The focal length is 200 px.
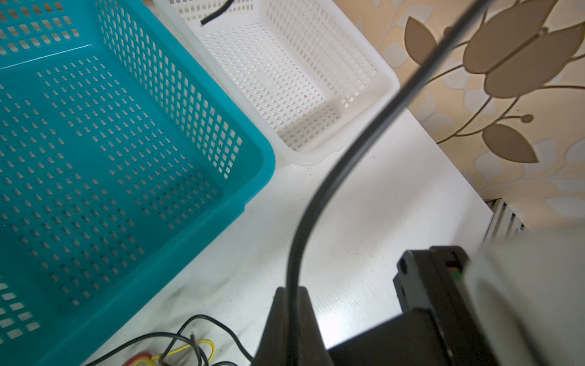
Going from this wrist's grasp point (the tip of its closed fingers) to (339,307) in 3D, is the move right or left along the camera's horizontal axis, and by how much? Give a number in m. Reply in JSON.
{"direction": "right", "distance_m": 0.065}

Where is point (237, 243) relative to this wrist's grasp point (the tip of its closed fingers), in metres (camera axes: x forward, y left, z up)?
(0.170, 0.070, -0.023)

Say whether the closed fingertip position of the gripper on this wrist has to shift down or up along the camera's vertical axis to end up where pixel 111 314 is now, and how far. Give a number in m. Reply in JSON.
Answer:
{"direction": "down", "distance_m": 0.026}

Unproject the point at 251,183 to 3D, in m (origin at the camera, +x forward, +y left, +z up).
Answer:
(0.187, 0.037, -0.001)

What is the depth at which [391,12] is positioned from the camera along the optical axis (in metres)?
0.492

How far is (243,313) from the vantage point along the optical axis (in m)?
0.240

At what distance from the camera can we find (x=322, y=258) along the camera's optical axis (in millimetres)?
295

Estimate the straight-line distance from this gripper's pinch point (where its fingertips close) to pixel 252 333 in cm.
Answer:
18.7

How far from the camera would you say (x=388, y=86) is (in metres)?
0.329

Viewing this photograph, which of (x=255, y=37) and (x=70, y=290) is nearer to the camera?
(x=70, y=290)

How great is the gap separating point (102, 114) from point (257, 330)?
0.317 metres

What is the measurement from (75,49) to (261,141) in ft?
0.980

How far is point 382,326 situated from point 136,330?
0.792ft

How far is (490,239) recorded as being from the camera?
1.414 feet

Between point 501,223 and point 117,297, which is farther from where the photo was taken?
point 501,223

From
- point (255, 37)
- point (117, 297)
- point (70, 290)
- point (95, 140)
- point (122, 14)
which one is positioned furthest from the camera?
point (255, 37)

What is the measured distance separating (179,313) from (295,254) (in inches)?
8.10

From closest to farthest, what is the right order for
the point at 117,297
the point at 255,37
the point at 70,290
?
the point at 117,297 → the point at 70,290 → the point at 255,37

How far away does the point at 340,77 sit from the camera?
0.378 m

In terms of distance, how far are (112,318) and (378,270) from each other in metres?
0.316

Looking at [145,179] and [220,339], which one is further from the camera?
[145,179]

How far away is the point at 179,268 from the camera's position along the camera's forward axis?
0.483 feet

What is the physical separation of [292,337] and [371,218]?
1.022ft

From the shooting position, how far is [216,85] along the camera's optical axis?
21.1 cm

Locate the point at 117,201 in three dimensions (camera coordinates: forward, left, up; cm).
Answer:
(23.4, 20.2, -2.0)

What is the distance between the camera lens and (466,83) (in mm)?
453

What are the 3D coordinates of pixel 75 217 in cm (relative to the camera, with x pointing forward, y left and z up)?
(21.7, 23.1, -3.5)
